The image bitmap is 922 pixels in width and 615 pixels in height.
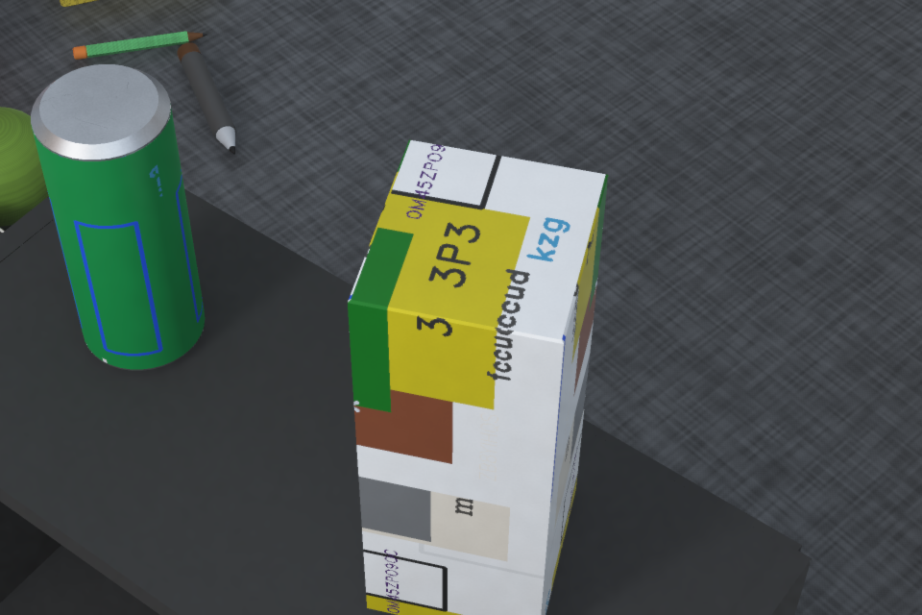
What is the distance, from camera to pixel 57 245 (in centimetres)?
78.9

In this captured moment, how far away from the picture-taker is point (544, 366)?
528mm

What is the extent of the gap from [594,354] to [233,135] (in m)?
0.295

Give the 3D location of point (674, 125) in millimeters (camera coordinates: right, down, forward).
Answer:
(147, -125, 1180)

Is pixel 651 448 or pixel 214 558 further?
pixel 651 448

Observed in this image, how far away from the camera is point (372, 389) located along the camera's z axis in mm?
558

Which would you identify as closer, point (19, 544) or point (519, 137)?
point (19, 544)

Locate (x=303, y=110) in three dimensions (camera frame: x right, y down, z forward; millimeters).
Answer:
(-108, -136, 1187)

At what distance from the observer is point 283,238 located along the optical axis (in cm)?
110.8

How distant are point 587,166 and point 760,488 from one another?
0.275 metres

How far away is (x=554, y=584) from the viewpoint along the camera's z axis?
2.210ft

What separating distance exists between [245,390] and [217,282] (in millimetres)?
64

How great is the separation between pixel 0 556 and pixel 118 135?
13.30 inches

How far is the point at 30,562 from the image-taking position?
92.3 cm

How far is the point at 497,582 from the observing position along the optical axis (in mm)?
628

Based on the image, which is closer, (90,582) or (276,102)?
(90,582)

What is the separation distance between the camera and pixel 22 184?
1.071 metres
